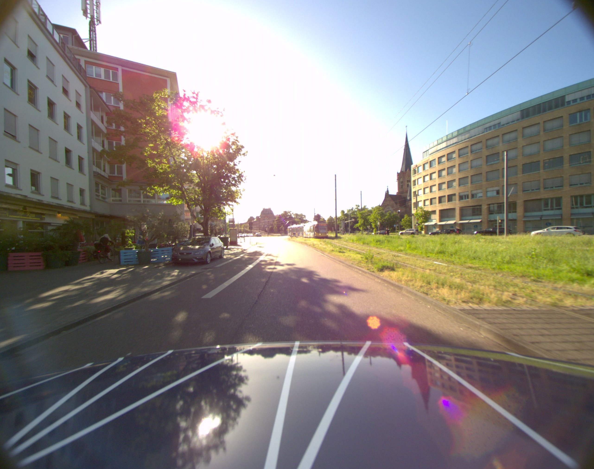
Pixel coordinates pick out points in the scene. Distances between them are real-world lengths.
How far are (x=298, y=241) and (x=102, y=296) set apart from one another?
82.0 feet

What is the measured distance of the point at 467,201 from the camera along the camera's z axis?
49516mm

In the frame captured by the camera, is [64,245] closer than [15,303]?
No

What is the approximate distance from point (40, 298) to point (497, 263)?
15399mm

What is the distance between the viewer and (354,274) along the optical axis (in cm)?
771

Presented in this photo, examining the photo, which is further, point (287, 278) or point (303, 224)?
point (303, 224)

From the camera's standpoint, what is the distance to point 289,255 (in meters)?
14.9

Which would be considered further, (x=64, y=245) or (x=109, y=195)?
(x=109, y=195)

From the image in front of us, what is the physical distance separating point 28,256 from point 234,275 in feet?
33.6

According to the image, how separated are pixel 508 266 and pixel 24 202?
78.2 ft

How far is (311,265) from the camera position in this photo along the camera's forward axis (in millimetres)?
9876

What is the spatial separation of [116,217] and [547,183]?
68593mm

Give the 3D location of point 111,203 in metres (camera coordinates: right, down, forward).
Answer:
(-21.89, -3.59, 25.06)

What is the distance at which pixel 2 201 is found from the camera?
37.3ft

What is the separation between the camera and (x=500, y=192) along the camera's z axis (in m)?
44.0

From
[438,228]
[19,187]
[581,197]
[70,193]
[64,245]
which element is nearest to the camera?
[64,245]

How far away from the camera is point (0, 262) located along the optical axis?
9.51 metres

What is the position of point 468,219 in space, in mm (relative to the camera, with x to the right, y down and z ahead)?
(40271, -3399, 49473)

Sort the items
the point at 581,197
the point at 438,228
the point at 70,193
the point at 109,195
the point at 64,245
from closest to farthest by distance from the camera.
the point at 64,245
the point at 70,193
the point at 109,195
the point at 581,197
the point at 438,228

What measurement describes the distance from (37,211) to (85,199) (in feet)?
25.1

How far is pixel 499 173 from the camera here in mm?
44170

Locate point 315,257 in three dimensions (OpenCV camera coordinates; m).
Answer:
(1.13, 1.40, 12.91)

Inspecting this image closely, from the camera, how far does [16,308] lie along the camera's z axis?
5346mm
